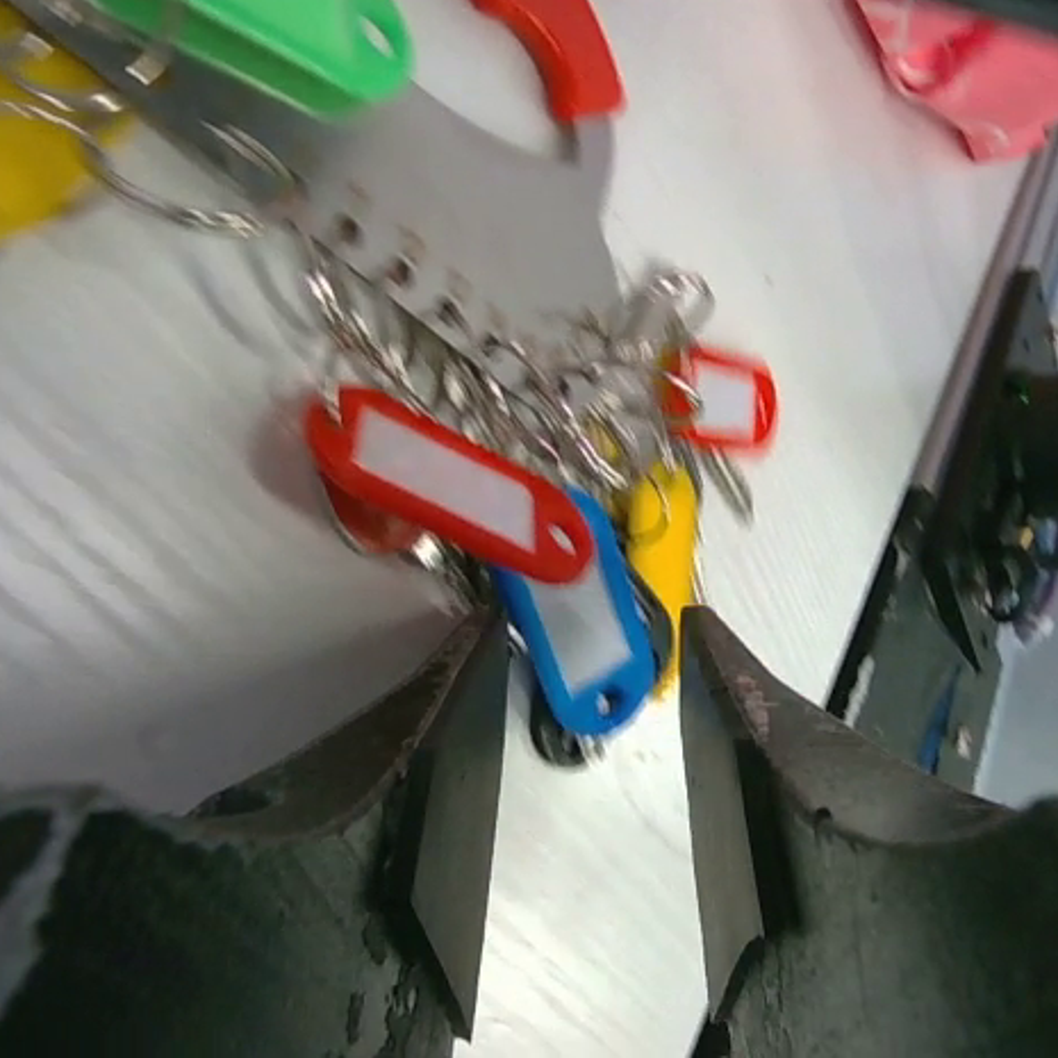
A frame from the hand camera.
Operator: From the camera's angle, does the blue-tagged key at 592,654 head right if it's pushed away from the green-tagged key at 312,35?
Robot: yes
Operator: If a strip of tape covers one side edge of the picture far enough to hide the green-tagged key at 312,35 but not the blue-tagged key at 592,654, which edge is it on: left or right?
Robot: left
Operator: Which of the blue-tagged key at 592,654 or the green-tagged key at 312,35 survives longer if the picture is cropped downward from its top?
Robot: the blue-tagged key
